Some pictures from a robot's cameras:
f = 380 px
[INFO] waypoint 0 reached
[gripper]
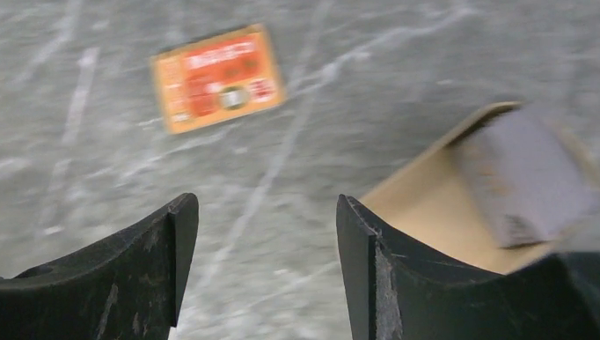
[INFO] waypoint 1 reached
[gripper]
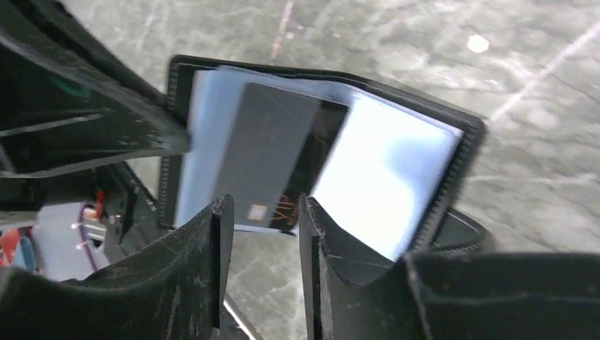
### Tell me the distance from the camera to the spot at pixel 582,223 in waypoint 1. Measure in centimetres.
14.4

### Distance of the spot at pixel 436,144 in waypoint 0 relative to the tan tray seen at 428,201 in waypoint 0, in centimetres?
5.2

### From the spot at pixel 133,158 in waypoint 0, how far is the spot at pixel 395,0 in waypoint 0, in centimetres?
28.6

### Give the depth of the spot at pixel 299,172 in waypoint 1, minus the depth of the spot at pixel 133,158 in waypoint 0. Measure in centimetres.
-12.8

